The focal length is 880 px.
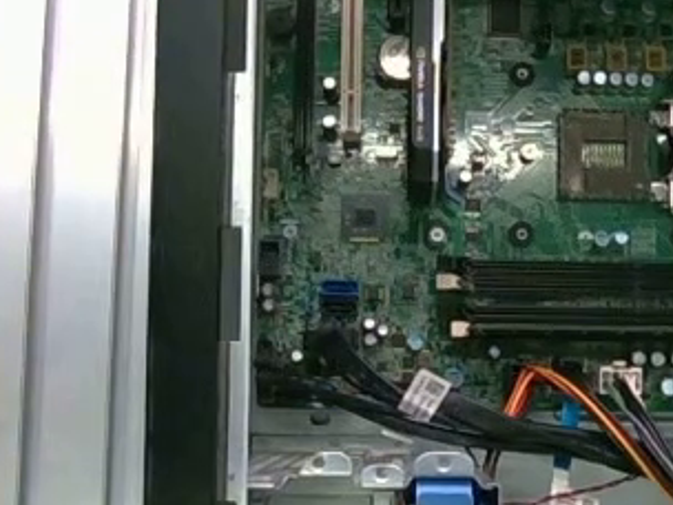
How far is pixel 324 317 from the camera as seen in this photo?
400mm

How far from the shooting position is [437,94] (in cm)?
34.5

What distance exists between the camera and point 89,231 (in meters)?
0.44

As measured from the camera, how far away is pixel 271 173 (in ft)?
1.36

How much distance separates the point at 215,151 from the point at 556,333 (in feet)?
0.65

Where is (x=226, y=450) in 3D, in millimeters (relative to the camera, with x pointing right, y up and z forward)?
(-30, -55, 244)

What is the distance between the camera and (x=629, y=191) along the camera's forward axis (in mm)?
400

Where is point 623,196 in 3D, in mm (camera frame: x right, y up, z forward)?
(132, 26, 400)

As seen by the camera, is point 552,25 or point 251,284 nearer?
point 251,284

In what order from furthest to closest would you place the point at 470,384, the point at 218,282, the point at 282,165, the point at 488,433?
the point at 282,165
the point at 470,384
the point at 488,433
the point at 218,282

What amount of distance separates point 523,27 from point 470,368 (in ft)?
0.53

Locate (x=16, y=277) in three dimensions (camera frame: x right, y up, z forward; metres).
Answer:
(-0.152, -0.013, 0.436)

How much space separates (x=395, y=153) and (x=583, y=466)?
0.17 m

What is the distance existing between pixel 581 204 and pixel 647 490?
0.458 ft

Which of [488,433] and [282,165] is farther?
[282,165]

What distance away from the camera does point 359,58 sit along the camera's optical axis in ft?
1.34

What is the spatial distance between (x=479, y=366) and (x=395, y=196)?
0.09m

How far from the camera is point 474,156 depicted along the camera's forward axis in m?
0.41

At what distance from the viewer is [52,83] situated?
17.77 inches

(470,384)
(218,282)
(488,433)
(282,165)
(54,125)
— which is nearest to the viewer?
(218,282)

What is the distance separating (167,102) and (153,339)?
2.59 inches

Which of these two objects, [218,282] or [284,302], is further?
[284,302]

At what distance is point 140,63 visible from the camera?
45.0 centimetres
